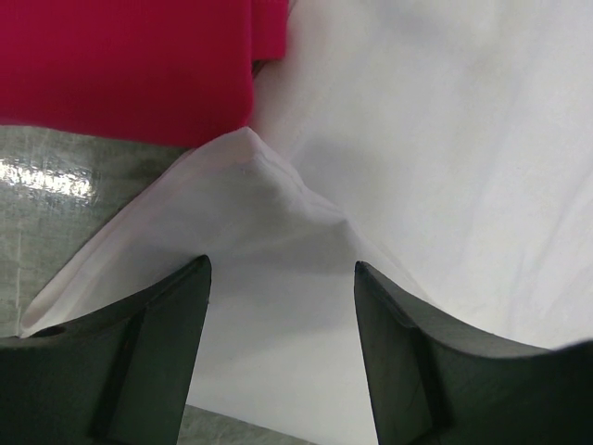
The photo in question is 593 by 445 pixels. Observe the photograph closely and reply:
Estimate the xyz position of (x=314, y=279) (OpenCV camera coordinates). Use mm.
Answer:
(10, 27, 178)

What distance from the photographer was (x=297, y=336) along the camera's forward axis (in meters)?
0.191

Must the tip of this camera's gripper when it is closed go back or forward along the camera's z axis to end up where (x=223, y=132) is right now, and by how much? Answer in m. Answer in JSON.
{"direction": "back", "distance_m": 0.041}

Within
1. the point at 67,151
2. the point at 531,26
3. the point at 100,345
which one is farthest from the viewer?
the point at 531,26

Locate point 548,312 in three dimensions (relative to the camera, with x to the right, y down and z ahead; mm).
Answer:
(185, 64, 263)

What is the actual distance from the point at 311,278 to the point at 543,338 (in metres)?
0.218

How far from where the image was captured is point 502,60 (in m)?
0.160

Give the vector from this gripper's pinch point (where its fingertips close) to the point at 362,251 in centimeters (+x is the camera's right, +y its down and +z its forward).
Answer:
(3.9, -0.4, 3.0)

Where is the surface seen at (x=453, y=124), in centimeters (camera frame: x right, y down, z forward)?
(7.3, -4.6, 16.6)

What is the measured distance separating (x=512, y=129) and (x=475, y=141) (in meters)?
0.023

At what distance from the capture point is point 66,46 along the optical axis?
0.085 metres

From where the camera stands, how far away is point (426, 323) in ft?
0.277

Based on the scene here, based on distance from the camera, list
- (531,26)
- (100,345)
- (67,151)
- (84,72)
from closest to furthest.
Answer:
(100,345)
(84,72)
(67,151)
(531,26)

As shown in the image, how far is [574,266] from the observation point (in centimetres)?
24.9

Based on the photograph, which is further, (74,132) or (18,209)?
(18,209)

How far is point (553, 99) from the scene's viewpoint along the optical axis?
179 mm

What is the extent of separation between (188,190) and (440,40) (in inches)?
4.61

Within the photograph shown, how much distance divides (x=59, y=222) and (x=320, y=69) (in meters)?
0.110

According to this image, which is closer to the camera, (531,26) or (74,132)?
(74,132)

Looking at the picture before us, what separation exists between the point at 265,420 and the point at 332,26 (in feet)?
0.673

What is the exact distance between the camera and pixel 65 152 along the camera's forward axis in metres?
0.119

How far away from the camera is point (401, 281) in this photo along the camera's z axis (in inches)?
7.73

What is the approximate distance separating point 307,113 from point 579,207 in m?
0.193

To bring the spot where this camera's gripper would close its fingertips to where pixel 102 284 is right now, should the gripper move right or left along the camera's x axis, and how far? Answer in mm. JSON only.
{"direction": "left", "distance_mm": 69}

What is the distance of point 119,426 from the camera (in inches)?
3.05

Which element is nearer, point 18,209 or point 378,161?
point 18,209

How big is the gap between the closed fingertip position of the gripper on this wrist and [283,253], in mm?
18
